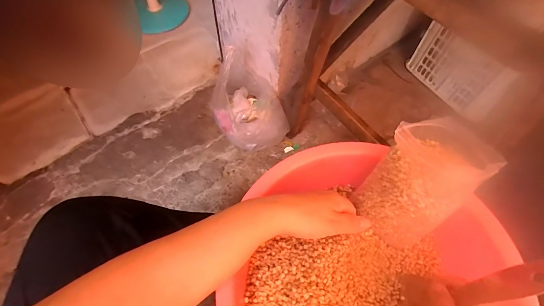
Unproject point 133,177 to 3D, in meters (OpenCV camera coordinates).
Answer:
(-0.416, 0.073, 0.862)

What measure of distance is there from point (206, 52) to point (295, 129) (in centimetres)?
50.9

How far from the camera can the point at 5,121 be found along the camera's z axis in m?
0.930

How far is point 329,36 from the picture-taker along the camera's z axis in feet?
2.148

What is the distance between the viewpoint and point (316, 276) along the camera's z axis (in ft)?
1.056

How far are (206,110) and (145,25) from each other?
46.5 cm

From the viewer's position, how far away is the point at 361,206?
0.360 meters

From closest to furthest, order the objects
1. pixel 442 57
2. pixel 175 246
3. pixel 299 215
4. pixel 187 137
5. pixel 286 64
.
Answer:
pixel 175 246, pixel 299 215, pixel 286 64, pixel 187 137, pixel 442 57

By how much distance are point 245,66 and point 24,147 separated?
31.43 inches

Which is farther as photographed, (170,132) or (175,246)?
(170,132)

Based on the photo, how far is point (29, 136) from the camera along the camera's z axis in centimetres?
96.5

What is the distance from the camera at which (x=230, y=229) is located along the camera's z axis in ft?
0.901

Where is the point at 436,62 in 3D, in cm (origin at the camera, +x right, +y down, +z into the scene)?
(60.4, -33.5, 105.6)

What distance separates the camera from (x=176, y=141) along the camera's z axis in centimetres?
92.5

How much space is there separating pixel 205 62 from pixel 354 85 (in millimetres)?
586

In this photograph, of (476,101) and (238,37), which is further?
(476,101)

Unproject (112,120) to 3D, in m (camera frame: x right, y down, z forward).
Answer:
(-0.525, -0.107, 0.948)

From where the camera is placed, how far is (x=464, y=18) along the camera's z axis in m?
0.344

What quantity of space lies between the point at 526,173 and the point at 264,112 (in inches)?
37.04

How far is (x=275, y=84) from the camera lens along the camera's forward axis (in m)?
0.858

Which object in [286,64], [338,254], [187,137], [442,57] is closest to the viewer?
[338,254]

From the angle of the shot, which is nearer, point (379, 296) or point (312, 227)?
point (312, 227)

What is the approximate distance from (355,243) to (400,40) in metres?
1.093
